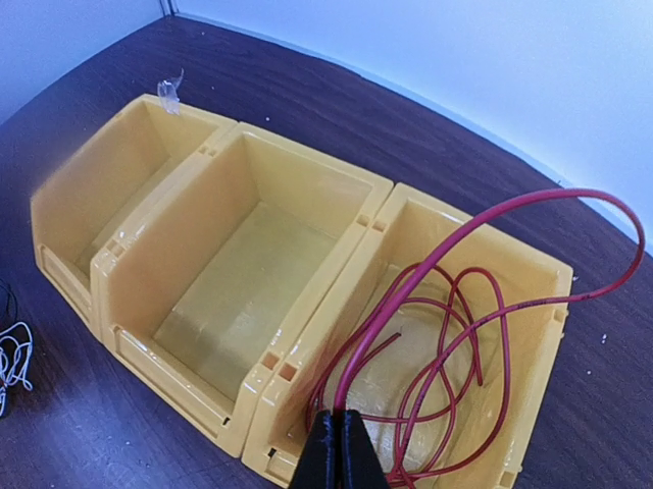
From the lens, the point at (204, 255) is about twenty-five centimetres away.
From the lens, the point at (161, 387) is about eighteen centimetres away.
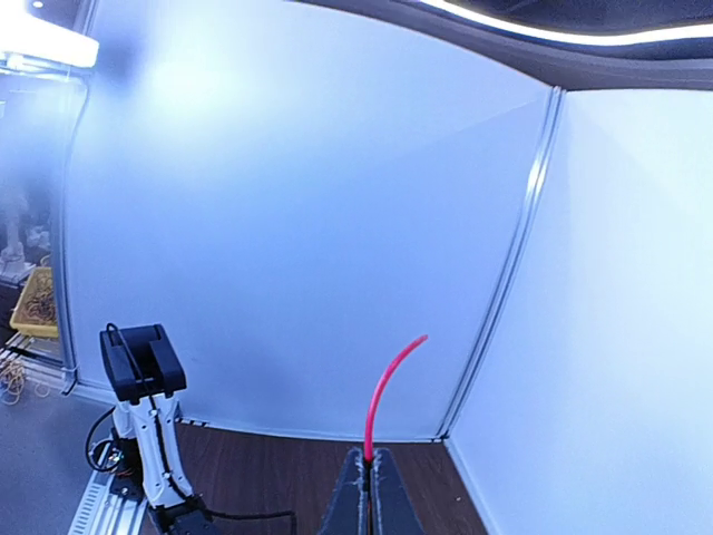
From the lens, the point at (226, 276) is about seventy-five centimetres away.
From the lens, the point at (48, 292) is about eighty-five centimetres away.
